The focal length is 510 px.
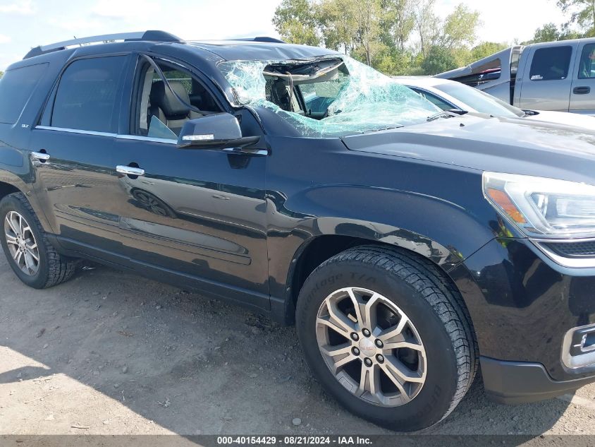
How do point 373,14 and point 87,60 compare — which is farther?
point 373,14

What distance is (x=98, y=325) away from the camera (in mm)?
3562

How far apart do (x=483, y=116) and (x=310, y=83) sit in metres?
1.16

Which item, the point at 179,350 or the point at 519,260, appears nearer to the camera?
the point at 519,260

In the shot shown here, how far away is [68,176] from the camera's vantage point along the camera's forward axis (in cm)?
348

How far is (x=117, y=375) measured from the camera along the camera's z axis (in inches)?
116

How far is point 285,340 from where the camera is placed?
10.5ft

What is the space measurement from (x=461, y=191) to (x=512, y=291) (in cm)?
41

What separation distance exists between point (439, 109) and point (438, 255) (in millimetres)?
1795

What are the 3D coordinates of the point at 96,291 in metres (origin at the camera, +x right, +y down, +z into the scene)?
(-1.63, 0.55, 4.13)

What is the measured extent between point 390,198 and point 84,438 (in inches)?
71.8

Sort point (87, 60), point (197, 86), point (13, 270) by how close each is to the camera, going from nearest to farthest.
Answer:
point (197, 86) → point (87, 60) → point (13, 270)

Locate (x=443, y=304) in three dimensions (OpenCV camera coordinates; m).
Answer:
(0.58, 0.32, 2.01)

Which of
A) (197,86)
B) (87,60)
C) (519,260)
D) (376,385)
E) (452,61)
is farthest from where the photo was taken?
(452,61)

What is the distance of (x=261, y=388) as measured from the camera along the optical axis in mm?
2727

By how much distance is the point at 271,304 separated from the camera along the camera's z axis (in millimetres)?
2629

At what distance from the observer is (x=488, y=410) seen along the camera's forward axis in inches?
96.1

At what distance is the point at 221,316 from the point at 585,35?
39.7 meters

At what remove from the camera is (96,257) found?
3587 mm

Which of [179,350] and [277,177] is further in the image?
[179,350]

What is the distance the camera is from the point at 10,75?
169 inches

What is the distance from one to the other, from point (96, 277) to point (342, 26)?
40258mm

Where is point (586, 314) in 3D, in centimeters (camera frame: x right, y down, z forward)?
(105, 33, 185)
